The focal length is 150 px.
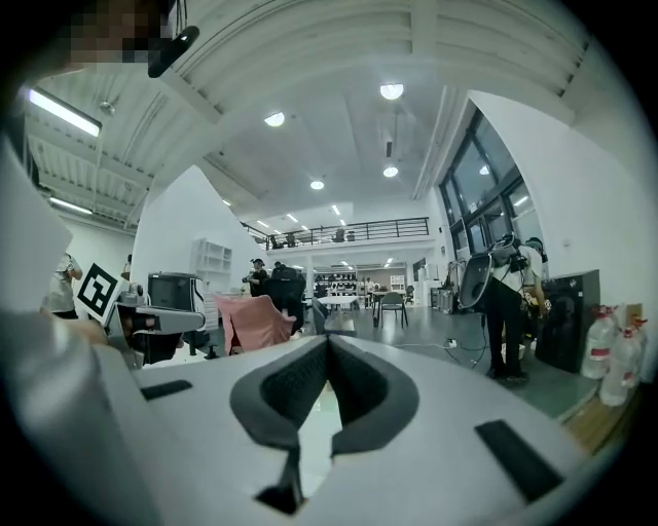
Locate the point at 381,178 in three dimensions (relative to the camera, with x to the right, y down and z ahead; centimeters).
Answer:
(223.5, -348.2, 587.9)

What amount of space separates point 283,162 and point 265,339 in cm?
619.7

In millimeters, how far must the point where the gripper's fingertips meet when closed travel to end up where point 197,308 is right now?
2497

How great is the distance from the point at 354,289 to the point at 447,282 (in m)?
3.42

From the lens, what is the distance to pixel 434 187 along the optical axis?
475.0 centimetres

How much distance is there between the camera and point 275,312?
1190 millimetres

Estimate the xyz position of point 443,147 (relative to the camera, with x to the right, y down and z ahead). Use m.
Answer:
(3.258, -3.226, 3.198)

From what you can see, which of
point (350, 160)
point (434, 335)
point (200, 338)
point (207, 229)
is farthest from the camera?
point (350, 160)

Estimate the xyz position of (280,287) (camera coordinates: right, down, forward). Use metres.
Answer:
(-0.568, 0.307, 1.751)

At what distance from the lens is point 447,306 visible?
11.833 feet

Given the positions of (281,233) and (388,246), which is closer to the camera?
(388,246)

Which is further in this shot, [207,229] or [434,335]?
[207,229]

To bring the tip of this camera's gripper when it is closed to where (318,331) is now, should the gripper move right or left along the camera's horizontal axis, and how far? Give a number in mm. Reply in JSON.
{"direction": "left", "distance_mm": 90}

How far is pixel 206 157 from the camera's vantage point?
4283 millimetres

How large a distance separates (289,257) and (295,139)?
4750mm

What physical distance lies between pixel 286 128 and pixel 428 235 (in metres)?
6.28

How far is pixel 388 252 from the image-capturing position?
19.912ft

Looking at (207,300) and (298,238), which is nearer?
(207,300)

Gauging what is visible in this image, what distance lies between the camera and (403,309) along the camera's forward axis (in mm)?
3098

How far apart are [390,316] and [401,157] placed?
5.31 meters

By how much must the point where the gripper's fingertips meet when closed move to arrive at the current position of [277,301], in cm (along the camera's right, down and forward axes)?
(-61.0, 43.3, 165.9)

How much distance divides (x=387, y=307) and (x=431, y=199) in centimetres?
471.7

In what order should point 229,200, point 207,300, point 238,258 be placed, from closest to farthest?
point 207,300
point 238,258
point 229,200

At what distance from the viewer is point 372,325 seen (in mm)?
3347

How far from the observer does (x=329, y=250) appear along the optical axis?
650.0 cm

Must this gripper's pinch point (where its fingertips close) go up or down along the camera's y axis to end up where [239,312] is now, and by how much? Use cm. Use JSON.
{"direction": "down", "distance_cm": 34.5}

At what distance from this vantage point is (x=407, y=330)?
2723 millimetres
